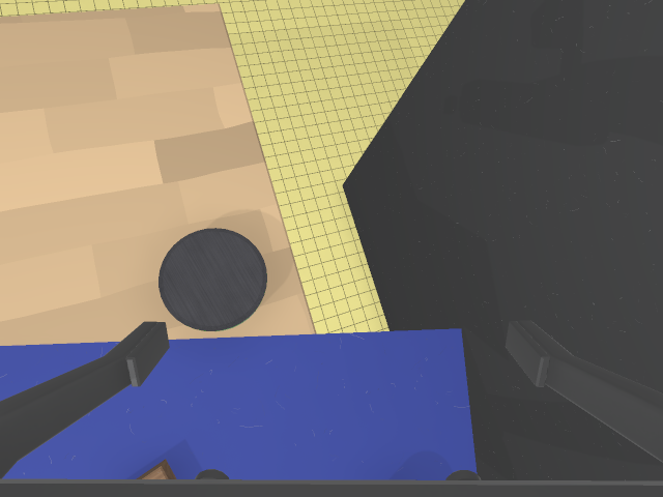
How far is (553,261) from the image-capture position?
0.489 m

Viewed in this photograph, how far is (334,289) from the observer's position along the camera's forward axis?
109.2 cm

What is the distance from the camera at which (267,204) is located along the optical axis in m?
0.356

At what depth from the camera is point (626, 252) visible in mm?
398

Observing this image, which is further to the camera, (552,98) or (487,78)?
(487,78)

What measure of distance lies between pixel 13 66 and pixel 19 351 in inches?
9.91

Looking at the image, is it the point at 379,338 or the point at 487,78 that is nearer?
the point at 379,338

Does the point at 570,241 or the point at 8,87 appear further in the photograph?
the point at 570,241

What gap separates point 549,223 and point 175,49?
1.592ft

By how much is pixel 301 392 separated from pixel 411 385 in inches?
4.14

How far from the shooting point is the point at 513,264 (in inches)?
22.02

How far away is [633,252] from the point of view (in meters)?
0.391

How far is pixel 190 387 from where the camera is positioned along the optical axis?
0.306m

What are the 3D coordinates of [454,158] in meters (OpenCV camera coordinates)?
(0.210, -0.153, 0.627)

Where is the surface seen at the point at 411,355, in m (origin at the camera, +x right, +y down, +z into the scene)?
(0.078, 0.104, 0.355)

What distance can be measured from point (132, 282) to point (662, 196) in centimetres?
49.7

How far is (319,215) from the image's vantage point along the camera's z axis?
113.2 cm

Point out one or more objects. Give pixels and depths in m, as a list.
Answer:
- can [212,280]: 0.296 m
